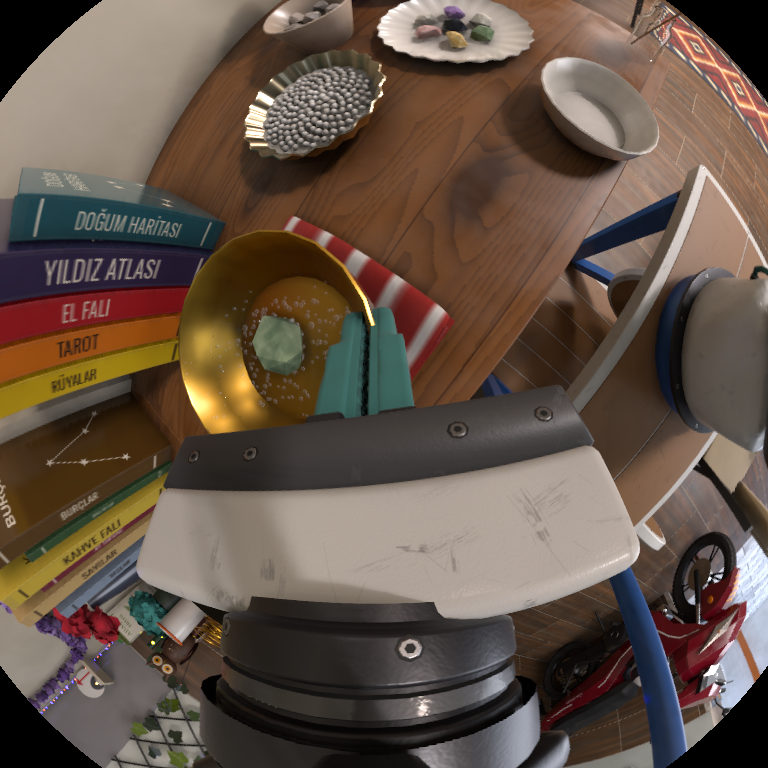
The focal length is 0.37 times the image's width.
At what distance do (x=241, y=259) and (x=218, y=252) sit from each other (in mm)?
19

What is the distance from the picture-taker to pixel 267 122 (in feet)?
0.538

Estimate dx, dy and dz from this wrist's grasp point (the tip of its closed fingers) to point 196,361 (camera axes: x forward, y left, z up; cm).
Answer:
(3.1, 13.1, -1.4)

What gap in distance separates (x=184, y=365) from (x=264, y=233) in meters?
0.111

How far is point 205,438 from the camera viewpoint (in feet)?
0.237

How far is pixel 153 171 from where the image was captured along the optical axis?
224 millimetres

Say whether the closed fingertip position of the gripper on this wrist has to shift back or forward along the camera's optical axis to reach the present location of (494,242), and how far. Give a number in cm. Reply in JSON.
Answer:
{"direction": "forward", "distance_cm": 2.3}

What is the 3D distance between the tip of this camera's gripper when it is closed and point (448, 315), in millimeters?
60

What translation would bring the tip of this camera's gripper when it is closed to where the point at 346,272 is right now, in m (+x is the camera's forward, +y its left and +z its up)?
(-0.024, 0.010, 0.021)

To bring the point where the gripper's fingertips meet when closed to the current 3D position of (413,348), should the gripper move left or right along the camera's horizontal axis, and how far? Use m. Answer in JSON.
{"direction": "right", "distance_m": 0.027}

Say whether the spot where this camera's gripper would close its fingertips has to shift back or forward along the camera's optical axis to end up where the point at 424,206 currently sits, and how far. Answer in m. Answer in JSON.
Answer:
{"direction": "forward", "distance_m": 0.028}

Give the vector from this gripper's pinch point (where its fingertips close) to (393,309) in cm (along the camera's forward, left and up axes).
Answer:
(4.1, -1.3, 2.0)

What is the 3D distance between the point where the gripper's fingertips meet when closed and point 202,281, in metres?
0.118

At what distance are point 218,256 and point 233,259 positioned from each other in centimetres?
1.2

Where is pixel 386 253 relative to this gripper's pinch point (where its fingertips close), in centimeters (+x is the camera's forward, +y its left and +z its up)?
(4.4, -0.9, 6.4)

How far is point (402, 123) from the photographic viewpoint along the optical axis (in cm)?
16.0

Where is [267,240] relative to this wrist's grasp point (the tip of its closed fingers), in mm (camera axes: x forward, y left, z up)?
(-9, 60, 51)

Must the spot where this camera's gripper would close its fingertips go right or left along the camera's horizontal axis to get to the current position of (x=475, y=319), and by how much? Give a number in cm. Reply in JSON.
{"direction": "right", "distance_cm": 7.1}

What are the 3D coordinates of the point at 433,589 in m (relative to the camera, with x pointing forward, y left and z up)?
(0.036, -0.008, -0.032)

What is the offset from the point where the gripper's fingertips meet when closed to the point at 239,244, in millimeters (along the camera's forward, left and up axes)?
(-9, 78, 51)
